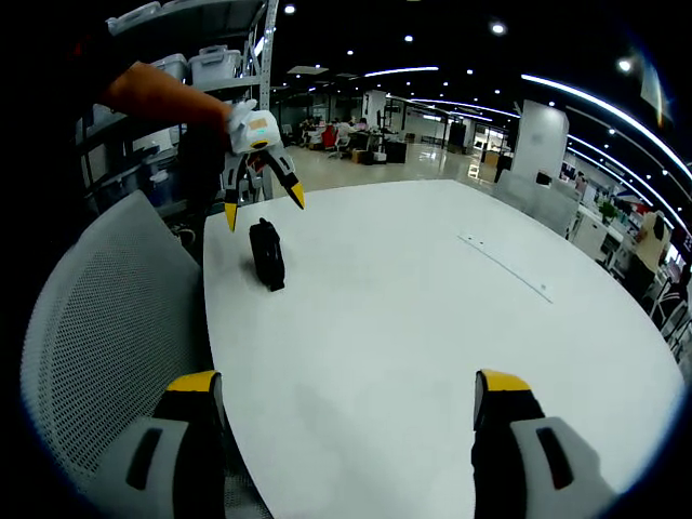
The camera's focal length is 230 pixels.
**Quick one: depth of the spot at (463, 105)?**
179.6 inches.

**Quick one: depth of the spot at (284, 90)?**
189.0 inches.

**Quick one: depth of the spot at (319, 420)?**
7.7 inches.

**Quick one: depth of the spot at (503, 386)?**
3.0 inches.

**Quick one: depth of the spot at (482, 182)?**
153.1 inches.

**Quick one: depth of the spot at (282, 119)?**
207.6 inches.

